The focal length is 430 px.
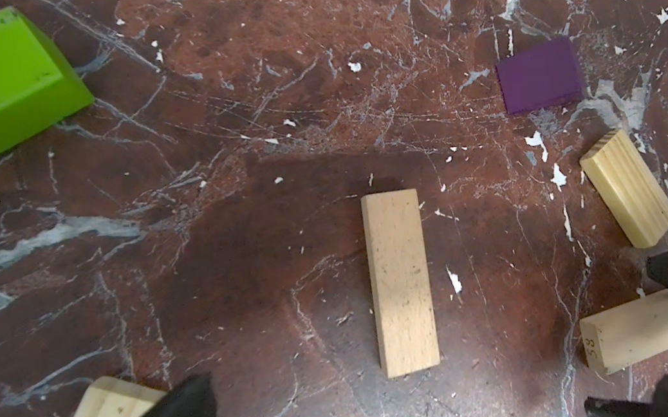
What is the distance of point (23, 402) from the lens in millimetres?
198

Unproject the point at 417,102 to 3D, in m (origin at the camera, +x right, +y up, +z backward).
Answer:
(0.044, 0.052, -0.220)

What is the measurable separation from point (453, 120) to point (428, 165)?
1.09 inches

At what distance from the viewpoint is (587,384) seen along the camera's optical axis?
0.22m

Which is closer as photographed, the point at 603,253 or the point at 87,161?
the point at 87,161

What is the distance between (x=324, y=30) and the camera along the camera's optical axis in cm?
21.8

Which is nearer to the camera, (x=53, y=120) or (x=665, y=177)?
(x=53, y=120)

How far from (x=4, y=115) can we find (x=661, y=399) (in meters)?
0.21

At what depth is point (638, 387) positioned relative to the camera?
22.2 cm

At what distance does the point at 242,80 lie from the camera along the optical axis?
0.699ft

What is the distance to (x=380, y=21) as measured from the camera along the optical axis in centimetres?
22.1

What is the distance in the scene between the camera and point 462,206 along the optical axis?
0.718 feet

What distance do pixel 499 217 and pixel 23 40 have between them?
208 millimetres

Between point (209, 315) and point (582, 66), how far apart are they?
23.5cm

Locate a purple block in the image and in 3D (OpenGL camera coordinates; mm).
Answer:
[538,75], at (110, 67, -211)

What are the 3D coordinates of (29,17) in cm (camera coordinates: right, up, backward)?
(-12.2, 7.6, -20.7)

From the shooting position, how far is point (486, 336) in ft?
0.71
